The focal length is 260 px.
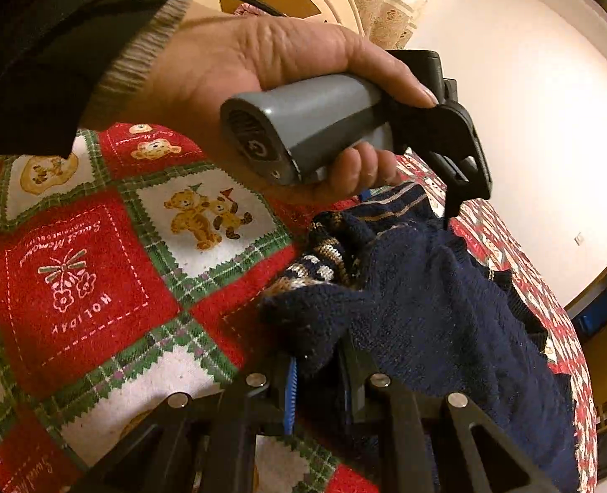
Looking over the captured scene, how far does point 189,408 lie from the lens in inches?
2.35

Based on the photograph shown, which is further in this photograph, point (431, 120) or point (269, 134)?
point (431, 120)

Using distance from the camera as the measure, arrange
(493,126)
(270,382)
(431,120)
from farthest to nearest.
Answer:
(493,126), (431,120), (270,382)

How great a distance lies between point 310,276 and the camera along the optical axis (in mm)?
133

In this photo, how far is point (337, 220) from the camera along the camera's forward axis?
160 millimetres

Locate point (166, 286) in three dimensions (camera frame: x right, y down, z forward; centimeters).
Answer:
(-6.1, 1.7, 10.2)

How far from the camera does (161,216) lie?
0.414 feet

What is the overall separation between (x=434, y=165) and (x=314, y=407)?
18.5 cm

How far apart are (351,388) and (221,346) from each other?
0.055 meters

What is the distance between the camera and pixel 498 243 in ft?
1.799

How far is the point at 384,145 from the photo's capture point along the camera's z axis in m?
0.135

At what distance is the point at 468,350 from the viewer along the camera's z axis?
13.1 cm

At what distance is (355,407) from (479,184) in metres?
0.181

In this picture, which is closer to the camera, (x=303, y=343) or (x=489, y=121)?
(x=303, y=343)

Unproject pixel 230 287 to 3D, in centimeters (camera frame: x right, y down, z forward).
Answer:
(-3.5, 1.9, 11.8)

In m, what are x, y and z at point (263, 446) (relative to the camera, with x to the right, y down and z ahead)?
(-0.016, 0.072, 0.072)

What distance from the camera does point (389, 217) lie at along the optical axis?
215mm

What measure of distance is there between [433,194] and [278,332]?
0.462 meters

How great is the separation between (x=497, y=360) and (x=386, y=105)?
0.660 ft

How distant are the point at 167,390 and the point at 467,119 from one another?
0.666 feet

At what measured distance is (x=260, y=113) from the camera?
7.4 centimetres

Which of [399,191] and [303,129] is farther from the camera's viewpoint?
[399,191]

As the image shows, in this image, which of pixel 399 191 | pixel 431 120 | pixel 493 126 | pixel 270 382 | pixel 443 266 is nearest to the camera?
pixel 270 382
